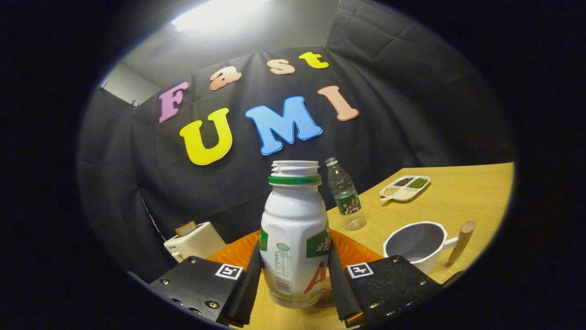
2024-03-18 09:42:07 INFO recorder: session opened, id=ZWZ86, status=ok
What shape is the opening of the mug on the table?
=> Round
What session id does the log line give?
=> The session id in the log line is ZWZ86.
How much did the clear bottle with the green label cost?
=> The photo can't tell us that.
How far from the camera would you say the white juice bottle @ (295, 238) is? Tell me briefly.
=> Close to 8.8 centimetres.
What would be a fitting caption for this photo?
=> Gripper at a bottle beneath colorful letters
